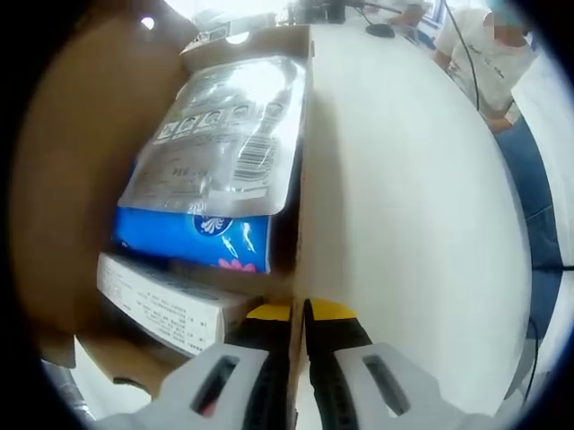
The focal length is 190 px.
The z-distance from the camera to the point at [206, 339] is 6 cm.
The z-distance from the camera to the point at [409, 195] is 14 cm.
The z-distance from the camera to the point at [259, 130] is 10 cm.
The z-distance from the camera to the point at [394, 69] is 21 cm.
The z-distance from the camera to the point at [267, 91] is 11 cm.
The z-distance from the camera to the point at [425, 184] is 14 cm.
